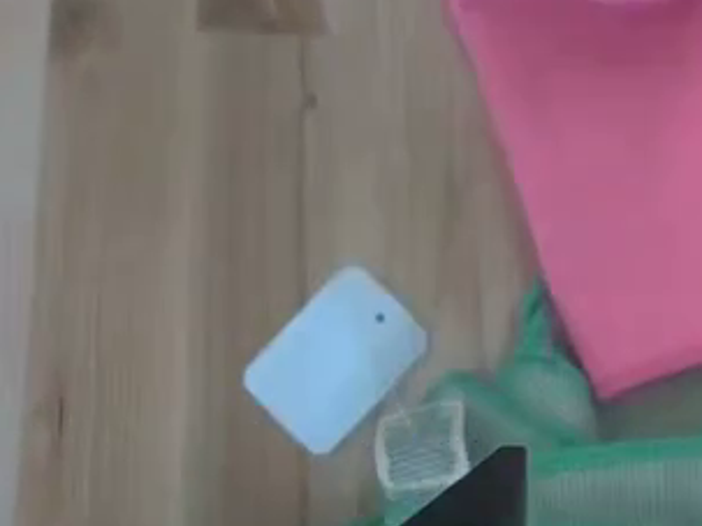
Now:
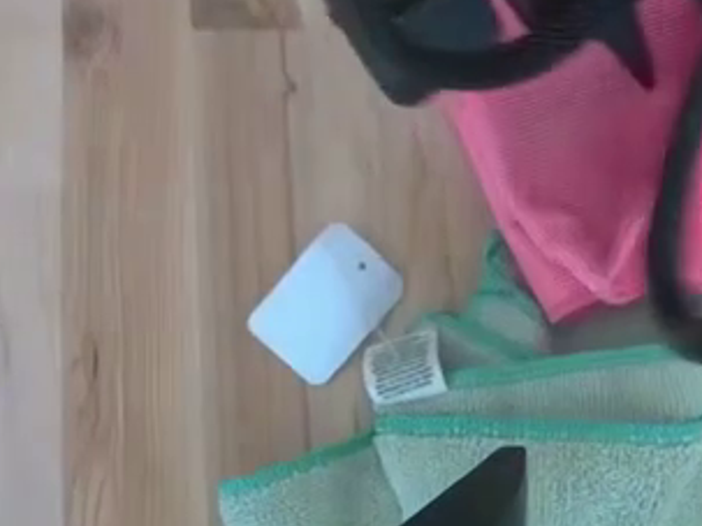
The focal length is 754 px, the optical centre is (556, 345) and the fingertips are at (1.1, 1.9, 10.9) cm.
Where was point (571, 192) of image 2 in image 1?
[631, 232]
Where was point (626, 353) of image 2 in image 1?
[689, 442]
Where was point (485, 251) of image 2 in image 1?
[525, 309]
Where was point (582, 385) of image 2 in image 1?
[636, 483]
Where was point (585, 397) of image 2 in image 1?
[638, 500]
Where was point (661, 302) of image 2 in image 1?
out of view
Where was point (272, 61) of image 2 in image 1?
[289, 70]
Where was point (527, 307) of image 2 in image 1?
[572, 379]
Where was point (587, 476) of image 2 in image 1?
out of view
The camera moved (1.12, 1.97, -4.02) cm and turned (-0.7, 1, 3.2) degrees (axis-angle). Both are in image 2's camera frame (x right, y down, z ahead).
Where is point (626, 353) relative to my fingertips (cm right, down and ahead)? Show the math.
Match in image 1: (689, 442)
Lens distortion: small
With the camera's turn undone = (689, 442) rotated by (0.7, -1, -3.2) degrees = (680, 425)
Shift in y = 425 - 353 = 72 px
Pixels from centre = 425 - 345 = 80 px
Depth = (focal length * move down - pixels from centre * move ahead) / shift = (754 * 1.97 - 80 * (-4.02)) / 72 = (1485.38 - (-321.6)) / 72 = 1806.98 / 72 = 25.1 cm
Right of the camera = (x - centre x) * depth / focal length = (626 - 556) * 25.1 / 754 = 2.3 cm
Down from the camera = (y - centre y) * depth / focal length = (353 - 345) * 25.1 / 754 = 0.3 cm
From the fingertips = (right, down, depth) - fingertips = (2.3, 0.3, 25.1) - (1.1, 1.9, 10.9) = (1.2, -1.6, 14.2) cm
Between the fingers? no
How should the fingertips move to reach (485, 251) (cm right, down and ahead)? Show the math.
Match in image 1: (525, 309)
Lens distortion: small
With the camera's turn undone = (525, 309) rotated by (0.7, -1, -3.2) degrees = (510, 302)
Shift in y = 302 - 251 = 51 px
Pixels from centre = 302 - 345 = -43 px
Depth = (focal length * move down - pixels from centre * move ahead) / shift = (754 * 1.97 - (-43) * (-4.02)) / 51 = (1485.38 - 172.86) / 51 = 1312.52 / 51 = 25.7 cm
Right of the camera = (x - centre x) * depth / focal length = (485 - 556) * 25.7 / 754 = -2.4 cm
Down from the camera = (y - centre y) * depth / focal length = (251 - 345) * 25.7 / 754 = -3.2 cm
From the fingertips = (right, down, depth) - fingertips = (-2.4, -3.2, 25.7) - (1.1, 1.9, 10.9) = (-3.5, -5.1, 14.8) cm
Between the fingers? no
